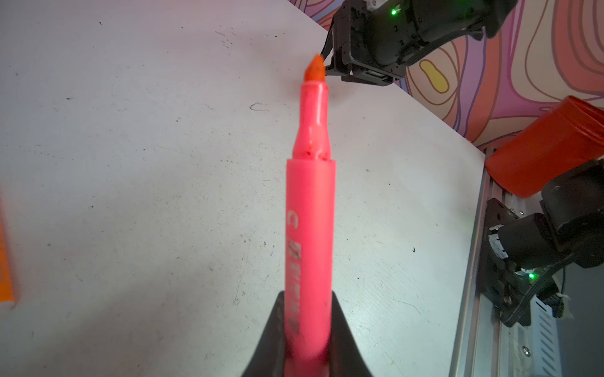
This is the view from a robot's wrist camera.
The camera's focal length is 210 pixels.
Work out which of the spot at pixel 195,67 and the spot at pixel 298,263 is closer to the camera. spot at pixel 298,263
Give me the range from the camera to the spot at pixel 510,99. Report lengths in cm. 46.5
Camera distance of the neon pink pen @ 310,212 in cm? 5.8
